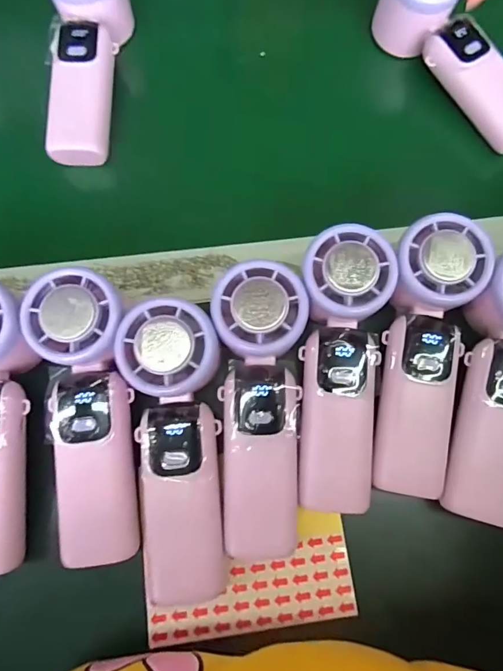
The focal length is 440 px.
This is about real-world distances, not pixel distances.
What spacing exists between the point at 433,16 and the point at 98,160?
0.905ft

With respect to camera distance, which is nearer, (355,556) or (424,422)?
(424,422)

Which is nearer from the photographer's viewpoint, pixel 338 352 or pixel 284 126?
pixel 338 352

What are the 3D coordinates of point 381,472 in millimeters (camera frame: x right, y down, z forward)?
(77, 81, 260)

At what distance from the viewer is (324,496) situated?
257 mm

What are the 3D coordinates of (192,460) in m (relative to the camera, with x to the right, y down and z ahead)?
(-0.032, 0.070, 0.250)

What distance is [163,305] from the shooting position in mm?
251

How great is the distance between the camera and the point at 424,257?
25.4 cm

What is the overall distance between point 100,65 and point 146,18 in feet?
0.354

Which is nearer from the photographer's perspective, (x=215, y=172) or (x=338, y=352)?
(x=338, y=352)

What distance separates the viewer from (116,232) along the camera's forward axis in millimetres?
400

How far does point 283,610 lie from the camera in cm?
25.8

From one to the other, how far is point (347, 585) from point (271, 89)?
43.1cm

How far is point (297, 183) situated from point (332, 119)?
0.071m

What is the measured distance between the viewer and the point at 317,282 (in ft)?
0.844

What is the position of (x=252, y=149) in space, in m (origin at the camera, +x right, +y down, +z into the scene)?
(0.002, -0.188, 0.448)

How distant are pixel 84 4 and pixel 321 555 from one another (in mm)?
419

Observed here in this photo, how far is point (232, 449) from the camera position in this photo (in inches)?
10.14

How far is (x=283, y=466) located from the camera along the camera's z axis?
0.844 feet

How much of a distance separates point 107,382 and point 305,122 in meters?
0.339

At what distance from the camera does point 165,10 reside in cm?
41.0

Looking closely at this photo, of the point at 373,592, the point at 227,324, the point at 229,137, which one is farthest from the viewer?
the point at 229,137

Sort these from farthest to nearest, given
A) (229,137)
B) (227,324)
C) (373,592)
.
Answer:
(229,137) > (373,592) > (227,324)
